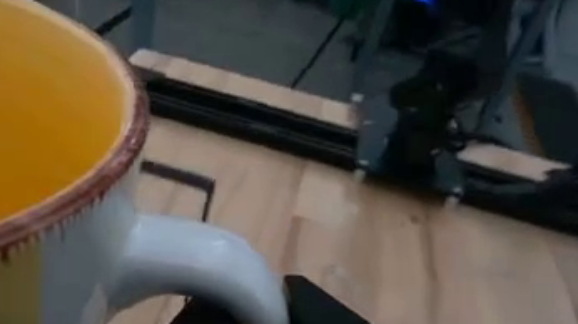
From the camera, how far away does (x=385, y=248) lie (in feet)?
1.792

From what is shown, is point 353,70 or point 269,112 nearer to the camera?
point 269,112

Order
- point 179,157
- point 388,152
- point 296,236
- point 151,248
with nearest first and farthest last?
1. point 151,248
2. point 296,236
3. point 179,157
4. point 388,152

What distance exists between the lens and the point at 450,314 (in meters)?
0.487

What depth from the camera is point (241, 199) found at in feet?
1.819

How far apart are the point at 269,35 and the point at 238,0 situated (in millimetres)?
734

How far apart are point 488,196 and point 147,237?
0.621m

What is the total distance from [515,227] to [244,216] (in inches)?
12.49

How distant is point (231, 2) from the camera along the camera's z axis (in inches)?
171.60

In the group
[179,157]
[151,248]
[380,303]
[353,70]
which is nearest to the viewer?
[151,248]

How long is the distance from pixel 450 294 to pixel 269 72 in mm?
2902

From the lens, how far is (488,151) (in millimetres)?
794

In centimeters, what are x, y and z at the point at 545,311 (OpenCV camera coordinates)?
(23.6, 14.0, 52.5)

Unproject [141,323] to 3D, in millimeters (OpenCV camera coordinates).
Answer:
(-110, 120, 385)

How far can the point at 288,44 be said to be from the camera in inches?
149.92

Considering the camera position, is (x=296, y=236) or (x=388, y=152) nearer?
(x=296, y=236)

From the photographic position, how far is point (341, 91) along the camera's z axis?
326.1 cm

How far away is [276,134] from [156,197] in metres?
0.194

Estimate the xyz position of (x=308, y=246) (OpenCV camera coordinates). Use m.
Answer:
(0.017, 0.081, 0.517)

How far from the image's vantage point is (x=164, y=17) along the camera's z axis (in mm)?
3716

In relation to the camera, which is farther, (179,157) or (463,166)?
(463,166)

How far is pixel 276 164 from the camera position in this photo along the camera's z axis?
63.0cm

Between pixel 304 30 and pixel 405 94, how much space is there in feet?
11.932
